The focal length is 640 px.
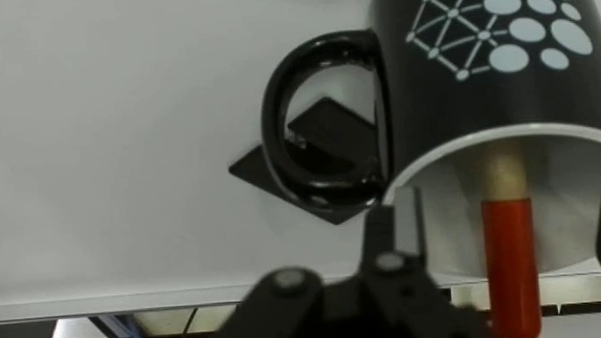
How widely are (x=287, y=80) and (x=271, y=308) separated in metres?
0.133

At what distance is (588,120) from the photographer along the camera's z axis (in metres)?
0.149

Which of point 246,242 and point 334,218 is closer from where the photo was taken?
point 334,218

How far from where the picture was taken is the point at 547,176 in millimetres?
204

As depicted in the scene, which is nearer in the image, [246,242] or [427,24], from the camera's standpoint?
[427,24]

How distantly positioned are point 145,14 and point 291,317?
0.597 feet

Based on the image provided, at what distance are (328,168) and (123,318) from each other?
0.986ft

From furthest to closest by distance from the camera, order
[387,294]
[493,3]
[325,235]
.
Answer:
[325,235] → [493,3] → [387,294]

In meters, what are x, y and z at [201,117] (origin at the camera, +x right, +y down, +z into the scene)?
(-0.045, -0.024, 0.307)

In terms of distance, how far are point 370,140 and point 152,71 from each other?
10.1cm

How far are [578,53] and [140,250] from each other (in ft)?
1.016

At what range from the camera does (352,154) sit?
311 mm

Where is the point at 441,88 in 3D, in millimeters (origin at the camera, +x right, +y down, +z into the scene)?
(37, -21, 165)

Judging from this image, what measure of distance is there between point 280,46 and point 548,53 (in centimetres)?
13.2

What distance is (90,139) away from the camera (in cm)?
32.6

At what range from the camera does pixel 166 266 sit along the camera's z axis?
0.424m

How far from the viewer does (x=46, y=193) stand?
1.193ft

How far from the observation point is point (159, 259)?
41.6 centimetres

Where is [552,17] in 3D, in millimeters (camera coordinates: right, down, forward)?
(69, -42, 168)

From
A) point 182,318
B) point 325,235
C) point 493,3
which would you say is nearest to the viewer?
point 493,3

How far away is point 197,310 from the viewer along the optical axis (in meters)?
0.553

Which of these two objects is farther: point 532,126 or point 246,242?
point 246,242

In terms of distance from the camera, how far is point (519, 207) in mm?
187
